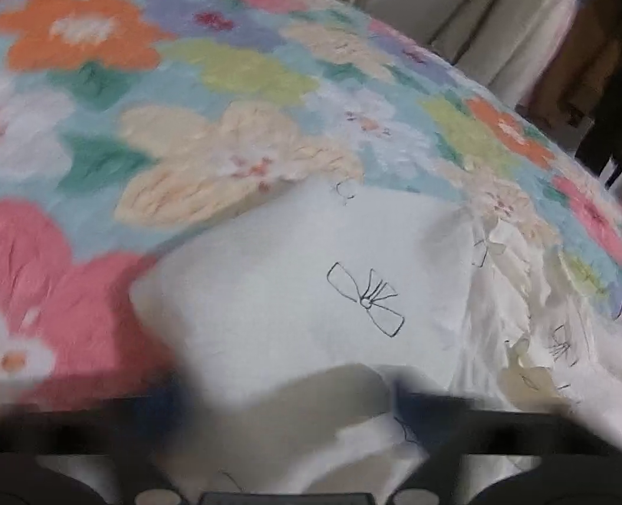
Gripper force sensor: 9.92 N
Query: Which is nearer to the camera, would you say: the point at [70, 322] or the flower blanket @ [2, 155]?
Result: The point at [70, 322]
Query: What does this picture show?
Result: A white cloth with black line drawings lies on a colorful floral-patterned bedspread, with parts of a gripper blurred at the bottom edge.
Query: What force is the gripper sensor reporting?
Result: 9.92 N
Query: Not the pixel distance, the real one: how far is the flower blanket @ [2, 155] from the point at [59, 251] in cm?
Result: 7.5 centimeters
Query: Is the distance from the camera to the point at [451, 94] greater than the distance to the point at [28, 59]?
Result: Yes
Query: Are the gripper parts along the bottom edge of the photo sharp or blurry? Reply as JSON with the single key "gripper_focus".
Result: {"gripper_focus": "blurry"}
Query: How far is the point at [19, 187] from me, looking through this camera in cm?
Result: 17.1 centimeters
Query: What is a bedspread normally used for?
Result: It is used to cover a bed.
